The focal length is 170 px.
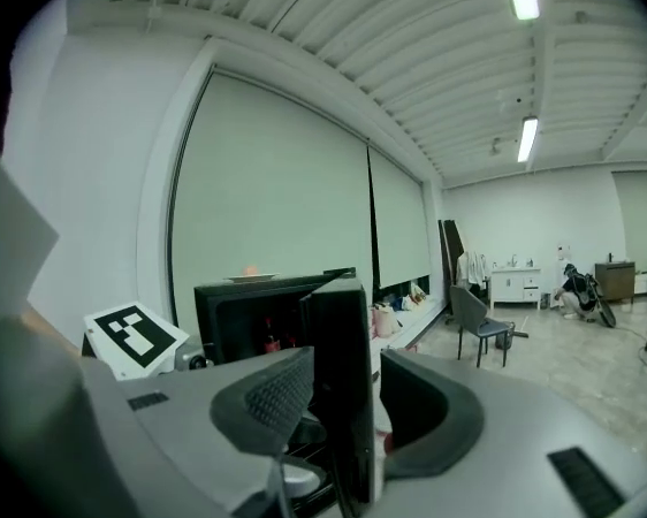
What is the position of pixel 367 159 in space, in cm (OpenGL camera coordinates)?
(50.5, 119.4, -187.2)

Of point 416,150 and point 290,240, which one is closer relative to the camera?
point 290,240

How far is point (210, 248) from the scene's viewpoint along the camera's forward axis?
0.856 m

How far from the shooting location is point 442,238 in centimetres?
279.3

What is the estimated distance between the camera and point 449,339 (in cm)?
183.1

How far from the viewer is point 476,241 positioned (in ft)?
9.172

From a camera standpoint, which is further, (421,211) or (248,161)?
(421,211)

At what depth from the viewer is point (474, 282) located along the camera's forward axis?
2.102 meters

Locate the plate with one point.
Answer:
[264,277]

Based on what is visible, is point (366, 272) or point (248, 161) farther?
point (366, 272)

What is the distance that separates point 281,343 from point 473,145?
3639mm

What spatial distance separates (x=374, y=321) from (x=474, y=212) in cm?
336.2

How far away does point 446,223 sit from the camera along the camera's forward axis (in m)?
2.751

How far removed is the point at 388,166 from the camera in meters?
2.169

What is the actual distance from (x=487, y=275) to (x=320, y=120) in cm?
311.0

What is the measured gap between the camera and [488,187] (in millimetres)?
2534

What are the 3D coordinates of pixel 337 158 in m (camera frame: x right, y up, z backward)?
(0.123, 0.979, -1.555)

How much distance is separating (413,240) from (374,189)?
110.9cm
